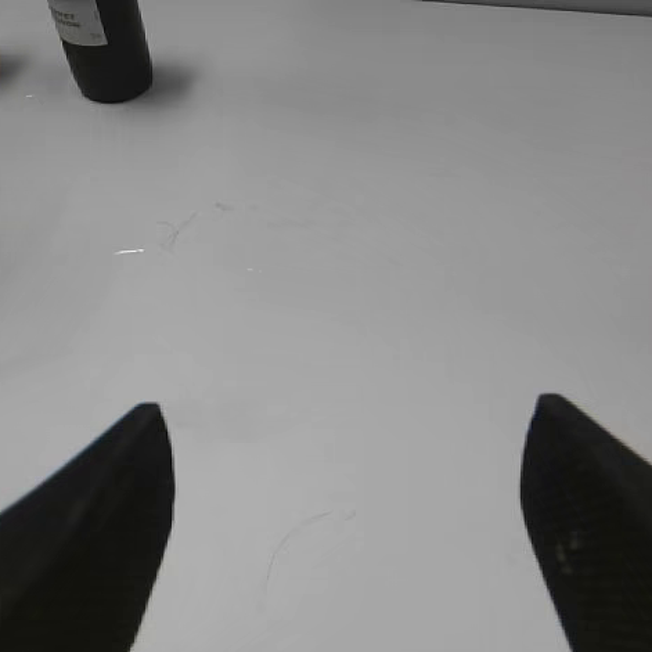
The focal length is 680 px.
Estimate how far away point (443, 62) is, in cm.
56.5
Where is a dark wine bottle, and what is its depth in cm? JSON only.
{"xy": [101, 33], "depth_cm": 48.2}
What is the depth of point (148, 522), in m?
0.106
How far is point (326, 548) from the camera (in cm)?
31.2
